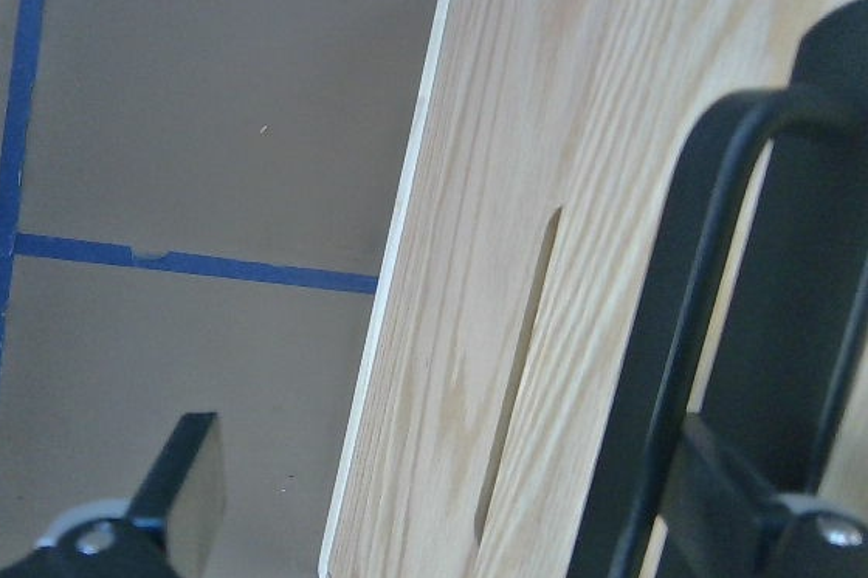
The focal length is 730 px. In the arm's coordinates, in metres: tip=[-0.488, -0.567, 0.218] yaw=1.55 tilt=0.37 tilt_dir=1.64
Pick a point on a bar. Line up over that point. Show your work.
Bar: pixel (685, 338)
Spot straight below the gripper: (259, 267)
Error right in the image ≈ 0.033 m
Error up in the image ≈ 0.028 m (as if seen from straight overhead; perspective puts the point's pixel below the landing spot)
Image right, in the arm's axes = (cos(yaw), sin(yaw)) = (cos(1.55), sin(1.55)) = (0.021, 1.000)
Image up, in the arm's axes = (-sin(yaw), cos(yaw)) = (-1.000, 0.021)
Move = error right × image right + error up × image up = 0.033 × (0.021, 1.000) + 0.028 × (-1.000, 0.021) = (-0.027, 0.034) m
New position = tip + move = (-0.488, -0.567) + (-0.027, 0.034) = (-0.515, -0.533) m
Distance to move = √((-0.027)² + 0.034²) = 0.043 m
Lined up before the move (within 0.02 m)? 0.043 ≥ 0.02, so no
